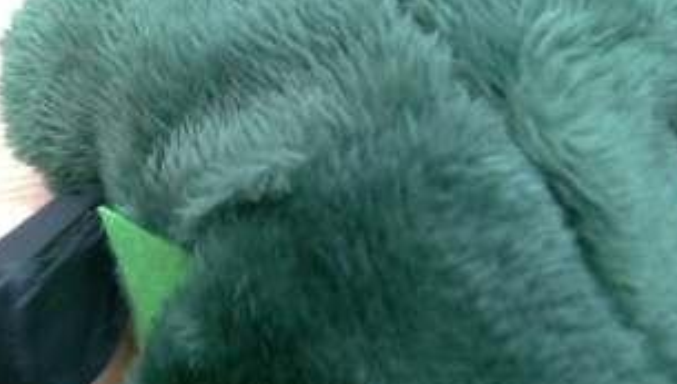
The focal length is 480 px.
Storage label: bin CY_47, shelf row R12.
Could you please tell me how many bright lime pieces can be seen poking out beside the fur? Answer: There is one bright lime piece visible.
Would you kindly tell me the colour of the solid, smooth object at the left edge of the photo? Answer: It is black.
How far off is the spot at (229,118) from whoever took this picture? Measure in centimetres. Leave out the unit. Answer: 5.7
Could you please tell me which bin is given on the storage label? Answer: The bin on the label is CY_47.
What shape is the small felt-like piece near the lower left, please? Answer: It is roughly triangular, with a pointed tip.
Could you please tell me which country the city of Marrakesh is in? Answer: Morocco
